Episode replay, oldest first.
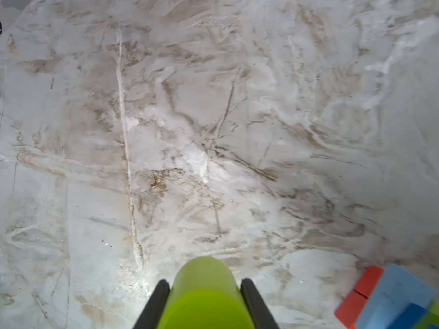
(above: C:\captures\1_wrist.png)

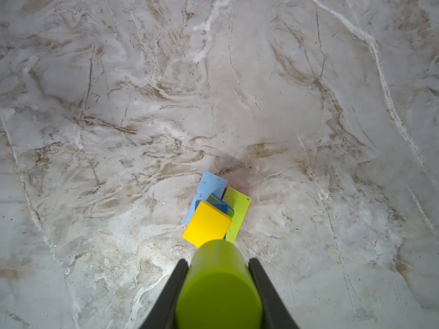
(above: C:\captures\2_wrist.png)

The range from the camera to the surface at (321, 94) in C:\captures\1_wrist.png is 27 centimeters.
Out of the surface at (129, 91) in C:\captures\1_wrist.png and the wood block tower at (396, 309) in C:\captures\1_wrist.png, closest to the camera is the wood block tower at (396, 309) in C:\captures\1_wrist.png.
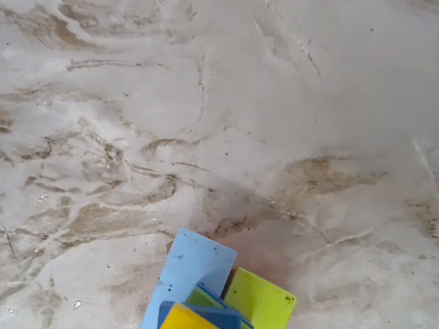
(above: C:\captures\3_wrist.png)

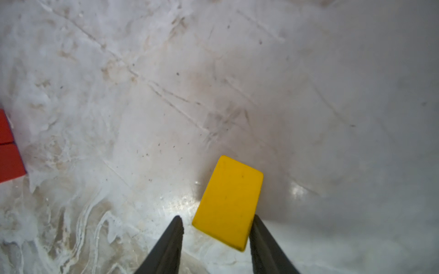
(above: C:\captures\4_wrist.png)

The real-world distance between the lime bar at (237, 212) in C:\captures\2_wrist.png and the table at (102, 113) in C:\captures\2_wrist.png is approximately 23 centimeters.
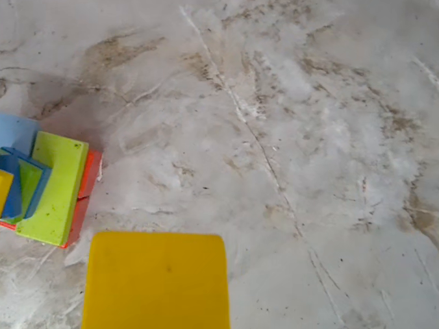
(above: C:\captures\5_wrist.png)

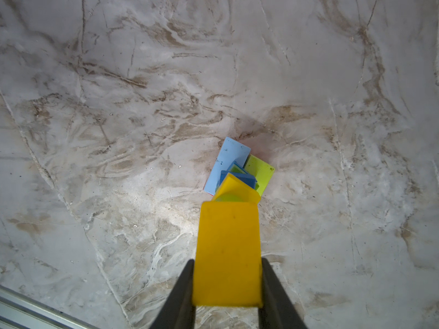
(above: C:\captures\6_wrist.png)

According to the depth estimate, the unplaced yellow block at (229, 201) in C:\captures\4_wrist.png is 8 centimeters from the camera.
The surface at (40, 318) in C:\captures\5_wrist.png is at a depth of 30 centimeters.
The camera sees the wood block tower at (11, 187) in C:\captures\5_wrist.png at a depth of 21 centimeters.
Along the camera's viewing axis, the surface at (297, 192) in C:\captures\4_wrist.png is 9 centimeters out.
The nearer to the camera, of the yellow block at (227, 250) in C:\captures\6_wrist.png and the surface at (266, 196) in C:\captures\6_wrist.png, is the yellow block at (227, 250) in C:\captures\6_wrist.png.
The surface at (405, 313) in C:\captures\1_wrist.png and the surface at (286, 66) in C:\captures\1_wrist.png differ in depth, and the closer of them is the surface at (405, 313) in C:\captures\1_wrist.png.
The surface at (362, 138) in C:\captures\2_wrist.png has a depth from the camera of 26 centimeters.
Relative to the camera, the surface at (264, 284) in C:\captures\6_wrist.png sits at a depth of 8 centimeters.
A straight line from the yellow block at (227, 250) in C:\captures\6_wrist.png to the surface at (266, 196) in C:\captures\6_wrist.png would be 17 centimeters long.
